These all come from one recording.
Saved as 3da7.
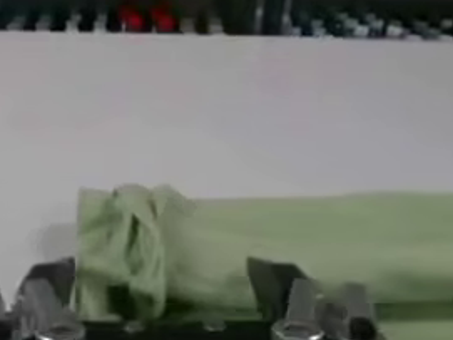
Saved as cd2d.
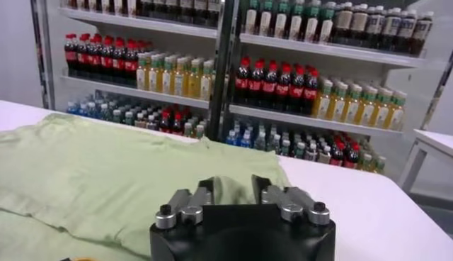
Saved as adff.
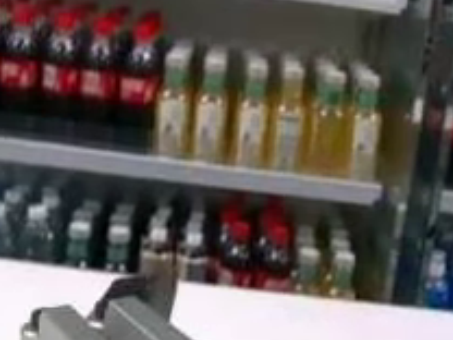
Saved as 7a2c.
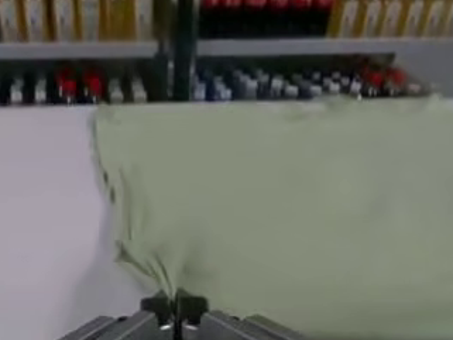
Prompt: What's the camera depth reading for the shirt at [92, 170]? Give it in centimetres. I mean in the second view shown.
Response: 37.5 cm

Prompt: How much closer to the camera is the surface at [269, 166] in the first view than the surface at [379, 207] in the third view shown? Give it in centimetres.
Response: 95.4 cm

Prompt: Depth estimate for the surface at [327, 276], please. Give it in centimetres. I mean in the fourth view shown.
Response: 35.0 cm

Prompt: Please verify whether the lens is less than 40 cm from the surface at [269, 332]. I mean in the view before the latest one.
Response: no

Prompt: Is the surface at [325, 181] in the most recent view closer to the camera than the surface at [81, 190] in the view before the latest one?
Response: yes

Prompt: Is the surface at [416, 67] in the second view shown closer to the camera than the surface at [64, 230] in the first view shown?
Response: no

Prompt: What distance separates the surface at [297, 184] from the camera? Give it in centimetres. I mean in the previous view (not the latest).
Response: 132.5 cm

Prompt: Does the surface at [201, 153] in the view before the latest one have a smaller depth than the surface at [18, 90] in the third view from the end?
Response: yes

